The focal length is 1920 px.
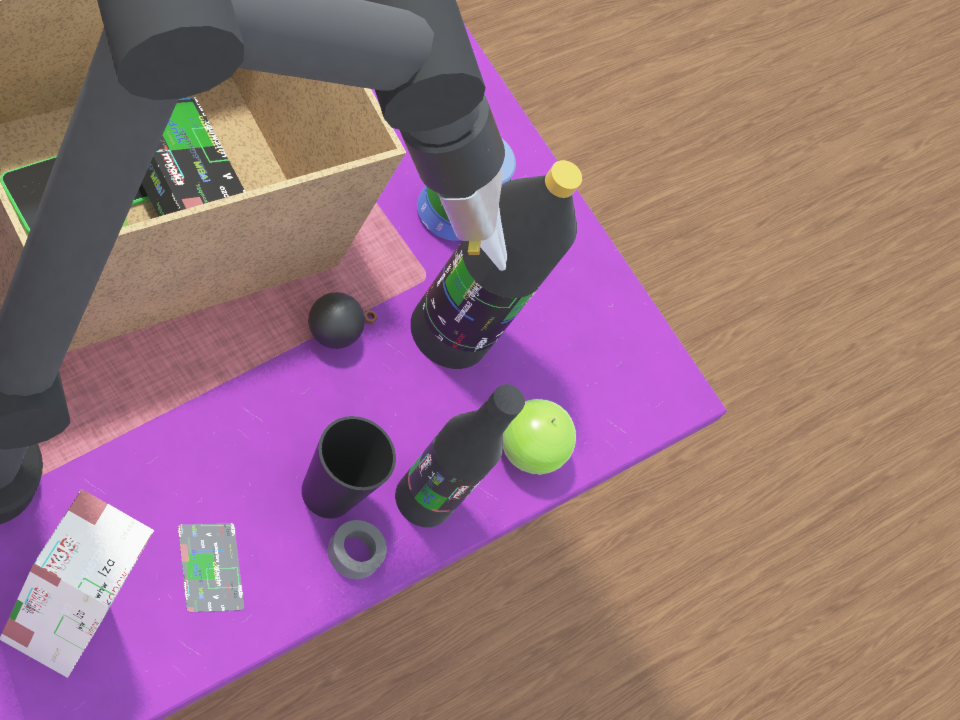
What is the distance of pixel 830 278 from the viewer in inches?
125.56

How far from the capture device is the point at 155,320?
6.142 feet

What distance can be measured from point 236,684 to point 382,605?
239mm

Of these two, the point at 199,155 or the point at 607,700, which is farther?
the point at 607,700

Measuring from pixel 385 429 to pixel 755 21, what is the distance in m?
1.724

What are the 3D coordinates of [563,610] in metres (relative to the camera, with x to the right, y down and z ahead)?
(0.118, 0.355, 2.725)

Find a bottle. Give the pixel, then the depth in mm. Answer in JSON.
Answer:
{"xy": [487, 292], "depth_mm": 1851}

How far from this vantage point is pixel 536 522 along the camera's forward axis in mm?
2775

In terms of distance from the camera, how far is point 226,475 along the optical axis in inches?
72.23

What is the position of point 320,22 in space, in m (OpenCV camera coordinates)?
(-0.104, -0.220, 1.256)

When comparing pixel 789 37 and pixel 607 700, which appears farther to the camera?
pixel 789 37

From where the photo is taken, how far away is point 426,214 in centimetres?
203.3

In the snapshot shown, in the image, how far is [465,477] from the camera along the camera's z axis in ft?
5.853

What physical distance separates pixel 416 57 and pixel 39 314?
34.2 cm

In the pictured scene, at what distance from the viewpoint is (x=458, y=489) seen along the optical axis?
5.929 ft

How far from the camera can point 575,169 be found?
68.96 inches

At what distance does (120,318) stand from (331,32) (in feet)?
2.077
